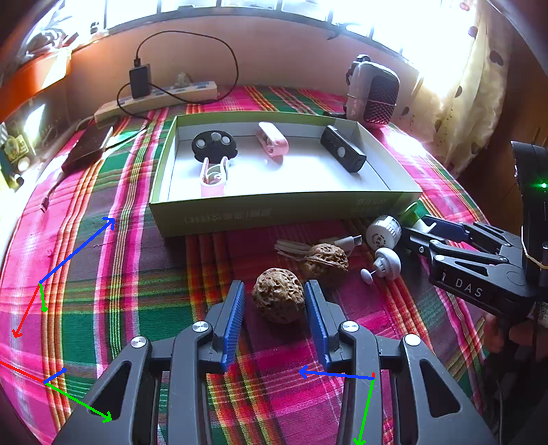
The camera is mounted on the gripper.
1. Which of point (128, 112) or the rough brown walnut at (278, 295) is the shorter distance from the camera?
The rough brown walnut at (278, 295)
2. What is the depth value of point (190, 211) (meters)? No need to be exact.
0.13 metres
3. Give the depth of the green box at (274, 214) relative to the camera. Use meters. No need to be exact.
0.15 metres
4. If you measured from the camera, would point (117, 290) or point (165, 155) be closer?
Point (117, 290)
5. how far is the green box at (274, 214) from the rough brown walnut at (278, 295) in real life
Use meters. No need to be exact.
0.06 metres
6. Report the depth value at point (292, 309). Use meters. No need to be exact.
0.11 metres
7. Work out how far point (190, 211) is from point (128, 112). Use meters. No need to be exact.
0.33 metres
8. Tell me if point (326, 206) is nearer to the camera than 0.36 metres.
Yes
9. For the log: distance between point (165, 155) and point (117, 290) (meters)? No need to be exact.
0.12 metres
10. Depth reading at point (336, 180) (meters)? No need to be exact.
0.21 metres
